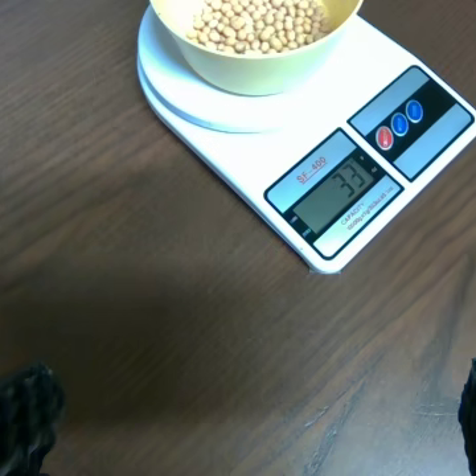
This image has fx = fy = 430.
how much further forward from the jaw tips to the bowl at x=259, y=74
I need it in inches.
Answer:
7 in
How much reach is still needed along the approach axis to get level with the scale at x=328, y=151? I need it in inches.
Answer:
7 in
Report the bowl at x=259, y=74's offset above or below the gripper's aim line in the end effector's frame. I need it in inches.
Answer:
up: 2 in
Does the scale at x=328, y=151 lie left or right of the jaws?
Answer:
right
